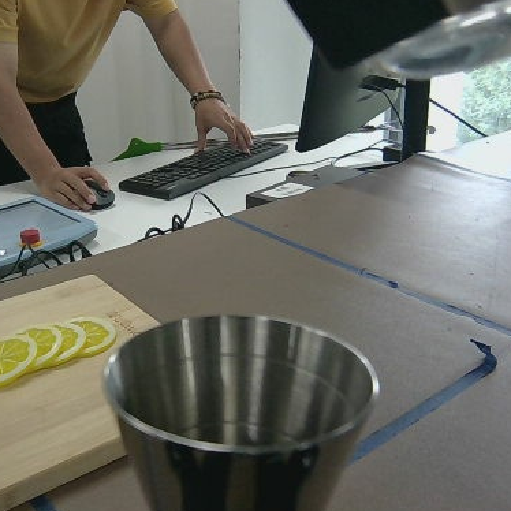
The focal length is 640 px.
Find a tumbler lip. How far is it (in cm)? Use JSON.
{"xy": [290, 447], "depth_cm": 12.4}
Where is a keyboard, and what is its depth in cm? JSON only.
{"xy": [171, 181], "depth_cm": 127.2}
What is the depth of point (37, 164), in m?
1.275
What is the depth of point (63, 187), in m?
1.203
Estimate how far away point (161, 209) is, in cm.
116.8
